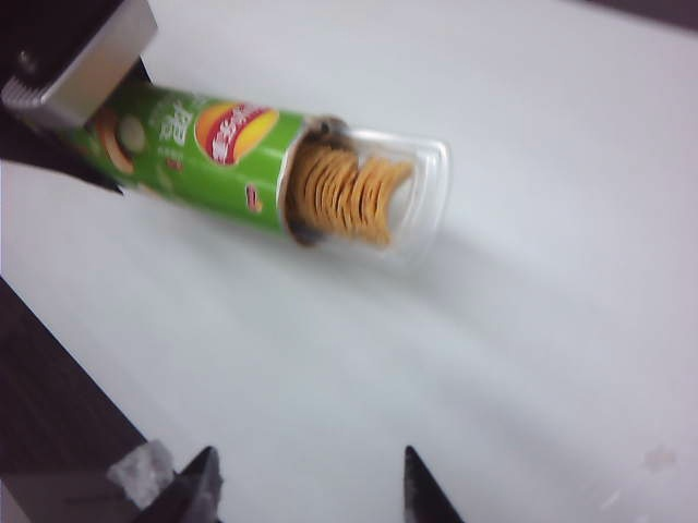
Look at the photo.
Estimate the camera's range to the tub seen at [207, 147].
23.4 cm.

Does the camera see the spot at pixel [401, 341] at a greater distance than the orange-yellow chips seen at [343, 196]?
Yep.

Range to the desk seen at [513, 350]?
31.8 cm.

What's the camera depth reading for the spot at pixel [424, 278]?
34.9 cm.

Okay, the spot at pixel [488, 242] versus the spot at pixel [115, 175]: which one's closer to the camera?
The spot at pixel [115, 175].

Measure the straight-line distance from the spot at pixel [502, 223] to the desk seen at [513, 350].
8.7 cm.

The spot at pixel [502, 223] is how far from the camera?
34.5 cm.

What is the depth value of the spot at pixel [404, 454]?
31.9 cm.

